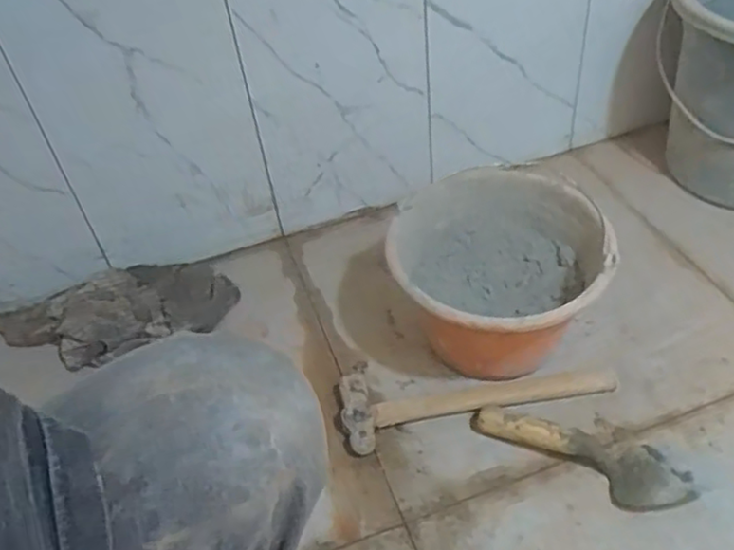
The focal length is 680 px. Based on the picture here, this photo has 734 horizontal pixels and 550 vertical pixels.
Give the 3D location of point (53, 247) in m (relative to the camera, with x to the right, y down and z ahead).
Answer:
(-0.430, -0.037, 0.932)

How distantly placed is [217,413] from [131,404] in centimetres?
4.0

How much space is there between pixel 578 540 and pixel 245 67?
0.673m

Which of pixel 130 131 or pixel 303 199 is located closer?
pixel 130 131

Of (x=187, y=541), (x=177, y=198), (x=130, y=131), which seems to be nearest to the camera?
(x=187, y=541)

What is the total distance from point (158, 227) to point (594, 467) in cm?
65.5

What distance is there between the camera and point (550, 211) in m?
0.831

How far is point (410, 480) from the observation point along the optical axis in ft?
2.403

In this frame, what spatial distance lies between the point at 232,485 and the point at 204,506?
1.5cm

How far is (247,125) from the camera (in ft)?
3.003

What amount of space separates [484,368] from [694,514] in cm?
26.5

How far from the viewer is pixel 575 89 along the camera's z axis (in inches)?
42.49

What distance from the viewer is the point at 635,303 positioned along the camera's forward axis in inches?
34.35

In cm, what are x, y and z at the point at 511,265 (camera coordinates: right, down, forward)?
(18.3, -1.3, 86.1)

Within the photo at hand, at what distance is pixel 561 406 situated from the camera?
77.9 centimetres

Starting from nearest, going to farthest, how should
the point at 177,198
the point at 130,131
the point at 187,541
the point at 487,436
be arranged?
1. the point at 187,541
2. the point at 487,436
3. the point at 130,131
4. the point at 177,198

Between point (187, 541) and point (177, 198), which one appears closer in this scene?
point (187, 541)

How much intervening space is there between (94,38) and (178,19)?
0.099 m

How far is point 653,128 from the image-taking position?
114.7 centimetres

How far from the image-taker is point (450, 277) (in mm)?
850

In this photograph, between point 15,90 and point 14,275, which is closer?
point 15,90

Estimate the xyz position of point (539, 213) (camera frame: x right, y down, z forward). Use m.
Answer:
(0.211, -0.075, 0.834)

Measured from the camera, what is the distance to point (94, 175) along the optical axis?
2.930 ft
